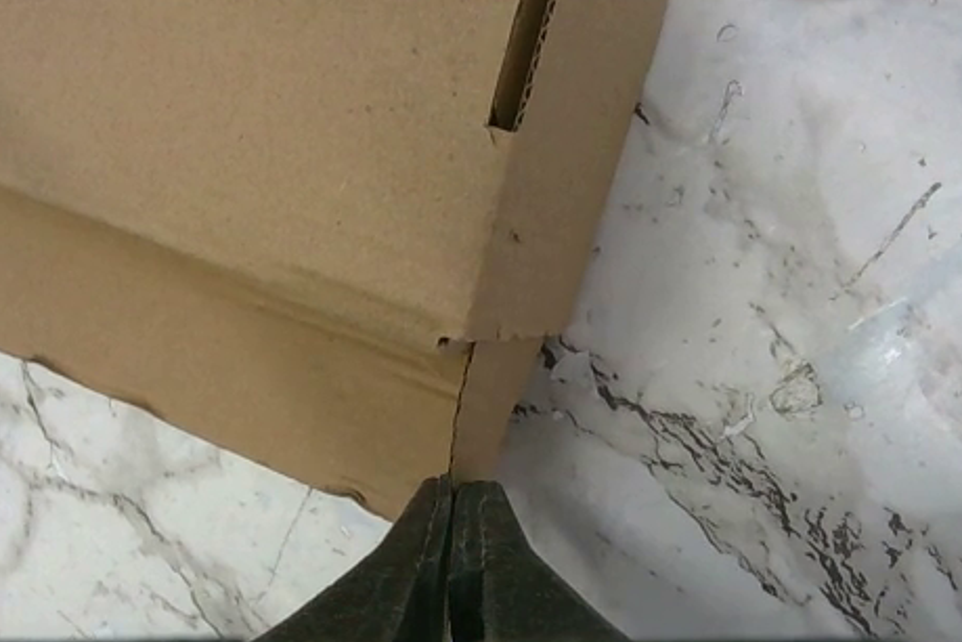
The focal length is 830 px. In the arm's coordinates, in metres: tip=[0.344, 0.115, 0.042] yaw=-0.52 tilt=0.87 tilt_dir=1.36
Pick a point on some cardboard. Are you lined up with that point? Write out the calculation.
Cardboard: pixel (256, 166)
Spot straight below the gripper: (507, 469)
Error right in the image ≈ -0.023 m
Error up in the image ≈ 0.055 m
Image right, in the arm's axes = (cos(yaw), sin(yaw)) = (cos(-0.52), sin(-0.52)) = (0.868, -0.497)
Image up, in the arm's axes = (-sin(yaw), cos(yaw)) = (0.497, 0.868)
Move = error right · image right + error up · image up = -0.023 · (0.868, -0.497) + 0.055 · (0.497, 0.868) = (0.007, 0.059) m
Target = tip + move = (0.344, 0.115) + (0.007, 0.059) = (0.351, 0.174) m
Length of the move = √(0.007² + 0.059²) = 0.059 m
Lined up (within 0.02 m)? 0.059 ≥ 0.02, so no
